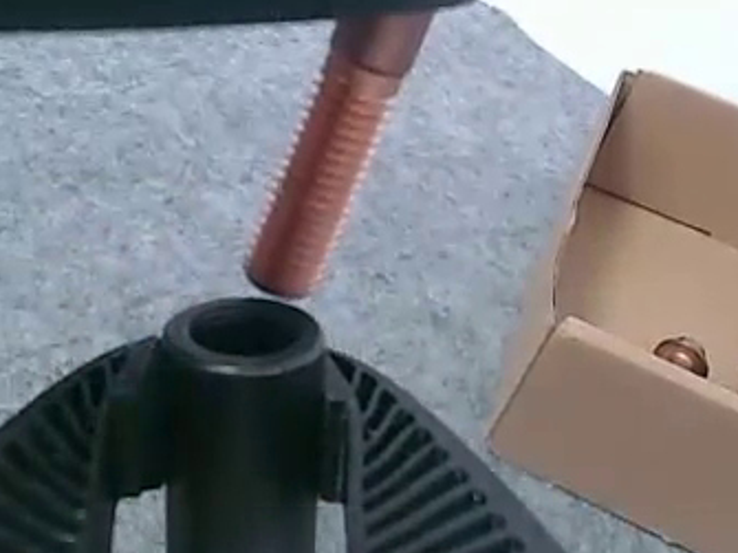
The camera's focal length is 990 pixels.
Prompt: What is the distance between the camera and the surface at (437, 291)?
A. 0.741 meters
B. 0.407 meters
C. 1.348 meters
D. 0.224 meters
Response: B. 0.407 meters

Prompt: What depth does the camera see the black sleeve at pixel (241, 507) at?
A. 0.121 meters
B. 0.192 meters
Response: A. 0.121 meters

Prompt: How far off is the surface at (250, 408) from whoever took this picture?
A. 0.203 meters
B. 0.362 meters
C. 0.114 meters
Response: C. 0.114 meters

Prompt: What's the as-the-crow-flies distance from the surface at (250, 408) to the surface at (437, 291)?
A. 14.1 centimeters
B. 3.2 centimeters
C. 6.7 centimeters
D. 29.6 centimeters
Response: D. 29.6 centimeters

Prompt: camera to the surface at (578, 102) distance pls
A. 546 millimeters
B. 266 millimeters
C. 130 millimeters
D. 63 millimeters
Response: A. 546 millimeters

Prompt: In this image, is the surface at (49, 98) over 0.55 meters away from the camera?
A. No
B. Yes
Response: A. No

